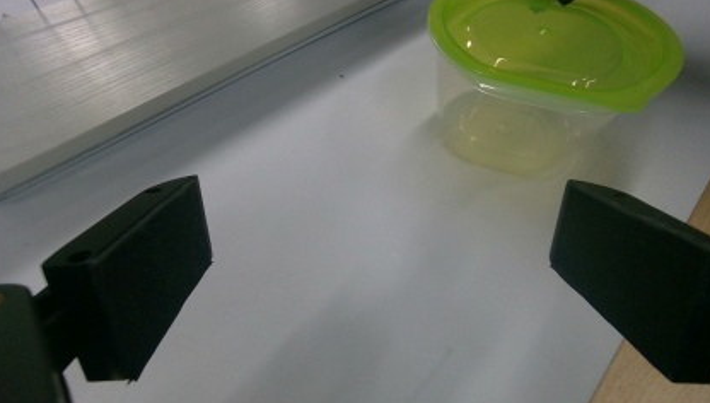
Between the surface at (x=98, y=53) and the surface at (x=279, y=113), how far is it? Give it in centimeters. A rough figure will do. Just the number.
=> 12
Could you tell me how far apart the container at (x=553, y=69) and the surface at (x=250, y=62) really are? Give it in centimeters. A rough figure will do. Just the number.
=> 17
The container at (x=553, y=69) — depth? Give it in centimeters. A rough figure will do. Just the number.
=> 15
Which of the surface at (x=98, y=53) or the surface at (x=23, y=144) is the shorter distance from the camera?
=> surface at (x=23, y=144)
Compute the depth of the surface at (x=250, y=62) in camera coordinates. Give it in centimeters. A rough figure will do. Just the number.
=> 23
Hey, which is nearer the camera, the surface at (x=279, y=113) or the surface at (x=221, y=275)?
=> surface at (x=221, y=275)
ok so the surface at (x=115, y=364) and the surface at (x=263, y=154), which one is further away from the camera in this shot
=> surface at (x=263, y=154)
